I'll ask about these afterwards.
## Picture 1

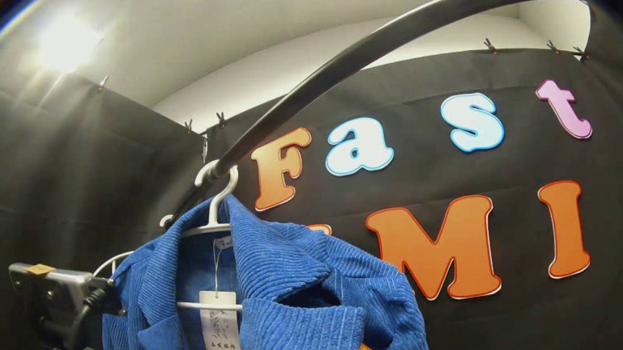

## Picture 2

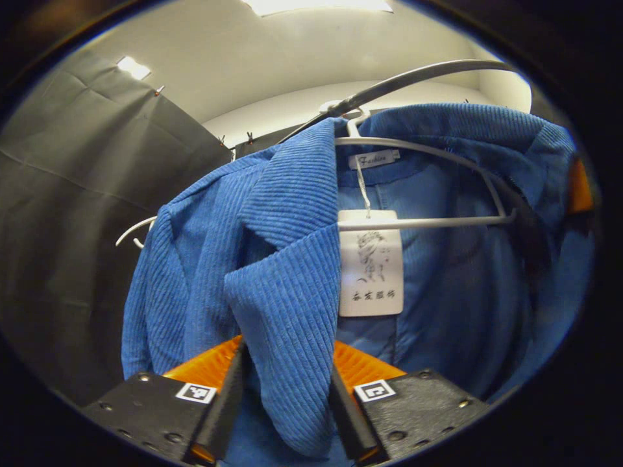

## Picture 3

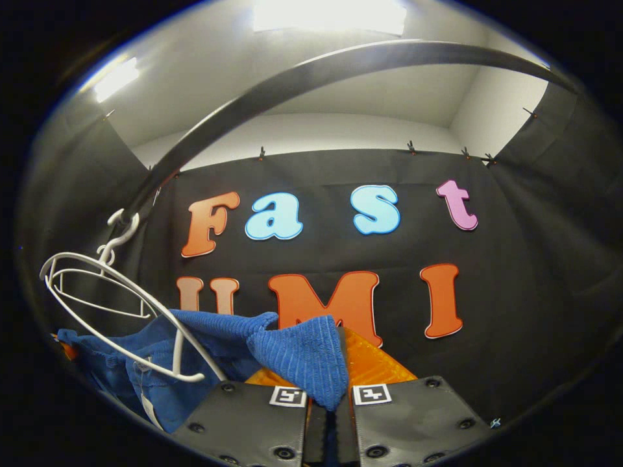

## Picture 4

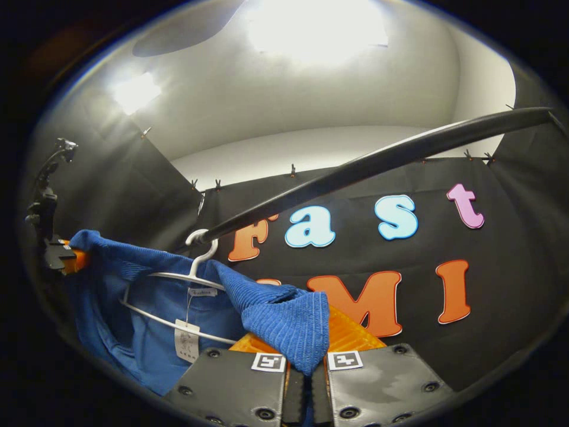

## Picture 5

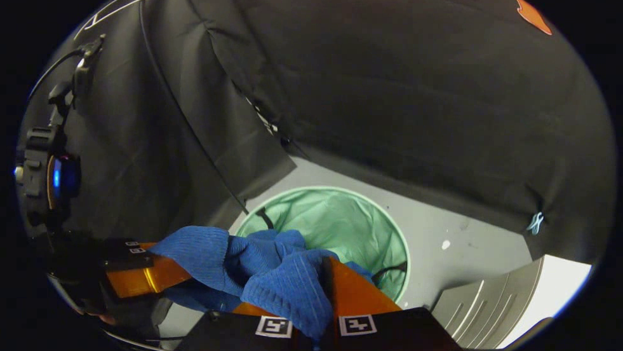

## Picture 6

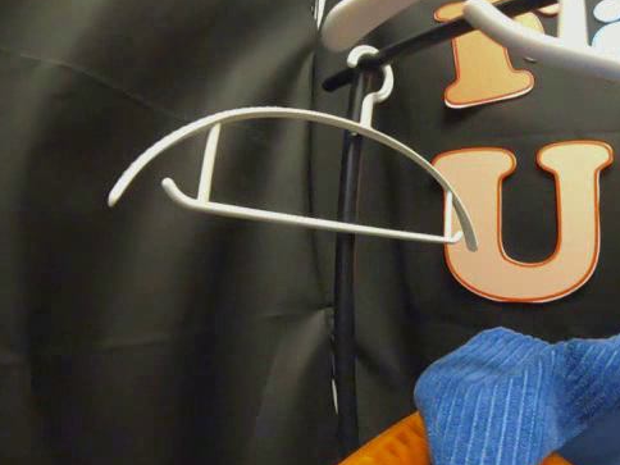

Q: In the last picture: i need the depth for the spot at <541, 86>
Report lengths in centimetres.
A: I'd estimate 60.0cm.
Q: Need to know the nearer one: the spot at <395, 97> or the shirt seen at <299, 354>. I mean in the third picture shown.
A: Looks like the shirt seen at <299, 354>.
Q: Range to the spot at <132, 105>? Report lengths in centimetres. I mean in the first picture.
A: About 100.0cm.
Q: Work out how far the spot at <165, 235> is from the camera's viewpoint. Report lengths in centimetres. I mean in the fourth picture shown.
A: Close to 101.2cm.
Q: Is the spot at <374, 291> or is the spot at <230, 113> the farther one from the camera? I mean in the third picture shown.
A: The spot at <374, 291> is farther.
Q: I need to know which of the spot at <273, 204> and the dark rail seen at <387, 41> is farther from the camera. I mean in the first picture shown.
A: Looks like the spot at <273, 204>.
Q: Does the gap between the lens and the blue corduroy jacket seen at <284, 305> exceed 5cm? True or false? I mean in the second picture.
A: true
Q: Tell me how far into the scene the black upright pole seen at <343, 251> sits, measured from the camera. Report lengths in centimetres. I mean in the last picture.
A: Depth: 33.8cm.
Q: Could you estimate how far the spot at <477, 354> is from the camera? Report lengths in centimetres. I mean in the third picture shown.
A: Looks like 44.3cm.
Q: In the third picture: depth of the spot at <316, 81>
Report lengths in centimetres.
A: The spot at <316, 81> sits about 8.3cm away.
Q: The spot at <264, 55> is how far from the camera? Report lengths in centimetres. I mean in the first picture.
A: I'd say 203.3cm.
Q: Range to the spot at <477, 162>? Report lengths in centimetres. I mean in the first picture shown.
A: Approximately 67.1cm.
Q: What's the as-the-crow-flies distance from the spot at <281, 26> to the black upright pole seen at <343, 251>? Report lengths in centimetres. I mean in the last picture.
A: Somewhere around 72.8cm.
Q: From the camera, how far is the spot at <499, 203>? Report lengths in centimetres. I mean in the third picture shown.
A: Estimated at 75.7cm.
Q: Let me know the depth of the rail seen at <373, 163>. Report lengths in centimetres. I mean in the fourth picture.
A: Approximately 13.1cm.
